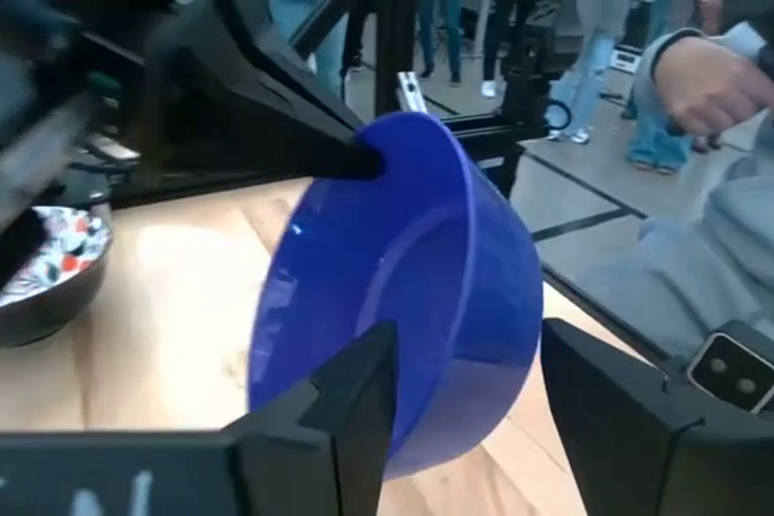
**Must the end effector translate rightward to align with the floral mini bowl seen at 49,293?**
No.

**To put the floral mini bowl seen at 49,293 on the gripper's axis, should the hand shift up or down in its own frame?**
Down.

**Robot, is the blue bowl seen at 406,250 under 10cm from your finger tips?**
Yes.

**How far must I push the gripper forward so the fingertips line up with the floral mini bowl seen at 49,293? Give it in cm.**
14.0cm.

